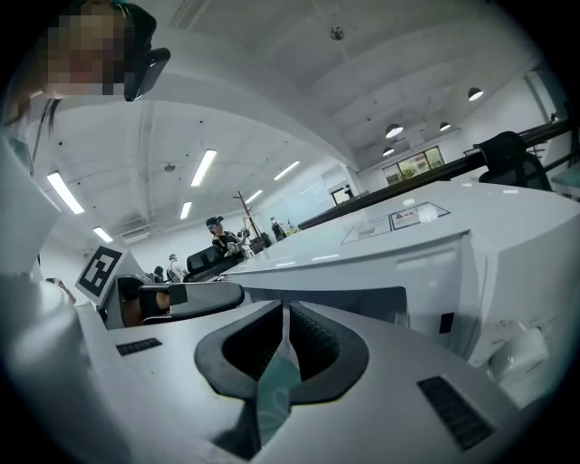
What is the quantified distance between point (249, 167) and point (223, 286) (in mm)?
4633

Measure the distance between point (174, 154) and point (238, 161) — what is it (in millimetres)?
1730

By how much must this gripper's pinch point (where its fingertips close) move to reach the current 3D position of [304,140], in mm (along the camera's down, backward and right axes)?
(-1485, -1783, 267)

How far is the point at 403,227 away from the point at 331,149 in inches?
121.67

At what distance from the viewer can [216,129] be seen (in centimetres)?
222.9

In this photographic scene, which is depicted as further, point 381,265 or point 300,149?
point 300,149

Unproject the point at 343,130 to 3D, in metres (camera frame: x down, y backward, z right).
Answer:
(-2.956, -3.236, 1.574)

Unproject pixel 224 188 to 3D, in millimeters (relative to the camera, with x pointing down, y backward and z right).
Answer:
(-1555, -4472, -2266)

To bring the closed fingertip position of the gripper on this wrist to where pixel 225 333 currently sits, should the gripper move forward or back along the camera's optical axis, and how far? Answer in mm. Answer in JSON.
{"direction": "back", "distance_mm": 50}

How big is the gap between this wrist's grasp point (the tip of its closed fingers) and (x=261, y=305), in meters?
0.018

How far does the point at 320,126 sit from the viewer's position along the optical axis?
214.3 cm

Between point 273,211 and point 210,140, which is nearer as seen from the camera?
point 210,140

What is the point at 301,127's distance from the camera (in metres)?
1.539

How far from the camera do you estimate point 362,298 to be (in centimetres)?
28.2

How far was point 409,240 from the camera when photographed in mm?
64

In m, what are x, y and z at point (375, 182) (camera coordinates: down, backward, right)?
(-1.892, -4.477, 3.292)

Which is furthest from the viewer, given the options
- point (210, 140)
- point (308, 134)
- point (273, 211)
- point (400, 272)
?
point (273, 211)

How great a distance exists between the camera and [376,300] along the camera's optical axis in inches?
10.00

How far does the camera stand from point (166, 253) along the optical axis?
3.452m

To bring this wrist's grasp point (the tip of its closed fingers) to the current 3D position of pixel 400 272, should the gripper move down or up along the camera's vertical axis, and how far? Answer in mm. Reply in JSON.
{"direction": "up", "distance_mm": 29}

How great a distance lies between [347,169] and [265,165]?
280.8 cm

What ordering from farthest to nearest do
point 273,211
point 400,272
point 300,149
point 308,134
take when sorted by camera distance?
point 273,211 → point 300,149 → point 308,134 → point 400,272

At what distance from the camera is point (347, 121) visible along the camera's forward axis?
2948mm

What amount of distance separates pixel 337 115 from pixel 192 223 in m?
5.554

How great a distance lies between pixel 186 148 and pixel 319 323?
3.611 metres

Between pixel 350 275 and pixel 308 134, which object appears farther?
pixel 308 134

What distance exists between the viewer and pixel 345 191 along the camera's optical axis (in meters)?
4.511
